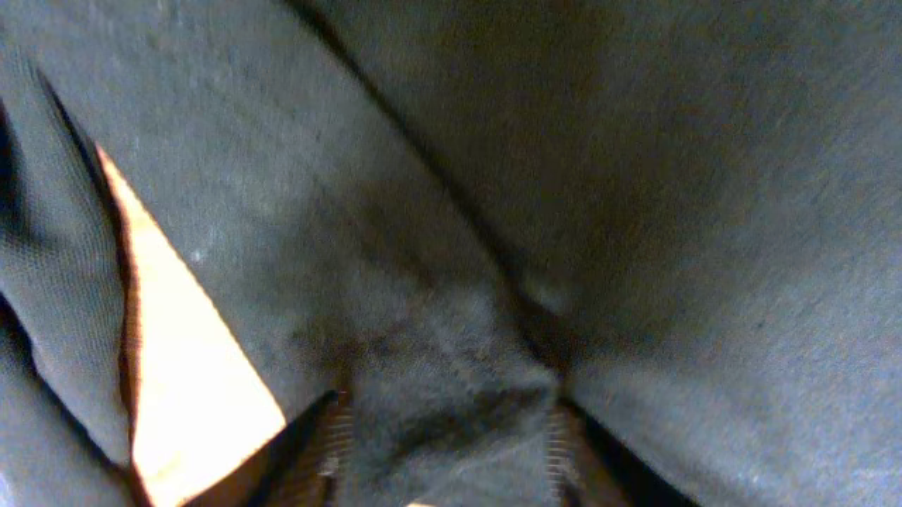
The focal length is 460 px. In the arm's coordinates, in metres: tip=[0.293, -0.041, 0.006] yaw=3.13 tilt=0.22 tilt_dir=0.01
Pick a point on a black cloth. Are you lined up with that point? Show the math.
Black cloth: at (415, 168)
Spot straight below the gripper: (450, 410)
Error right in the picture ≈ -0.008 m
Error up in the picture ≈ 0.050 m
Picture right, in the arm's axes = (cos(yaw), sin(yaw)) = (cos(3.13), sin(3.13)) = (-1.000, 0.012)
Picture up, in the arm's axes = (-sin(yaw), cos(yaw)) = (-0.012, -1.000)
Move = error right × picture right + error up × picture up = -0.008 × (-1.000, 0.012) + 0.050 × (-0.012, -1.000) = (0.007, -0.050) m
New position = tip + move = (0.293, -0.041) + (0.007, -0.050) = (0.300, -0.091) m
Distance to move = √(0.007² + (-0.050)²) = 0.050 m
Lined up (within 0.02 m)? 0.050 ≥ 0.02, so no
